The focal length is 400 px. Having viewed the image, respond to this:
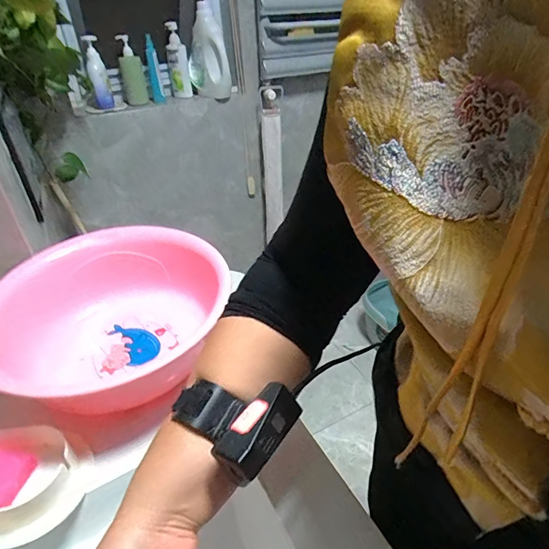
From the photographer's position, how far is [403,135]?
0.608ft

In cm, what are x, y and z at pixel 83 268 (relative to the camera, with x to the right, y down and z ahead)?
(-30.2, -1.0, 63.2)

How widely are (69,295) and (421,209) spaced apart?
0.575 m

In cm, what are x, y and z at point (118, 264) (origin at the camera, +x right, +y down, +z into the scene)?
(-25.8, -1.7, 66.0)

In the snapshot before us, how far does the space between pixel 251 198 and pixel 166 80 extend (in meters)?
0.547

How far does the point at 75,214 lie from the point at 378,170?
132.1cm

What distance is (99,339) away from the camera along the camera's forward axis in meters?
0.598

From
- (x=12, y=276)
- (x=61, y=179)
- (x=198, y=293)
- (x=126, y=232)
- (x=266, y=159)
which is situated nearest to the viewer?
(x=12, y=276)

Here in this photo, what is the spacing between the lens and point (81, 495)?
1.361 feet

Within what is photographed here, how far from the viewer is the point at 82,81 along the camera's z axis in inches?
44.25

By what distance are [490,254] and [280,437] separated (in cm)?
18.8

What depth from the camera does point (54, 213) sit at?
4.010 feet

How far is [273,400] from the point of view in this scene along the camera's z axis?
29.4cm

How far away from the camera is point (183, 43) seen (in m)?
1.402

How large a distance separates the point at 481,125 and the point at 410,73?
0.040 meters

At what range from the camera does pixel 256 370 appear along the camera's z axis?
1.069ft

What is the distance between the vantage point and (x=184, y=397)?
1.047ft

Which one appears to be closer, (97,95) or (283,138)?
(97,95)

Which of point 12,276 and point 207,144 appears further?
point 207,144

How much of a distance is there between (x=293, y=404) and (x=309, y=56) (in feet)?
4.776

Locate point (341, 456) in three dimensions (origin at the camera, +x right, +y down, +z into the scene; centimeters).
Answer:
(21.9, 58.8, 129.1)

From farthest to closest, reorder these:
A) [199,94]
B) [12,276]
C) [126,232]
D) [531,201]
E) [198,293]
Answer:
[199,94] > [198,293] > [126,232] > [12,276] > [531,201]

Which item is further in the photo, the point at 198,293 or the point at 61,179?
the point at 61,179
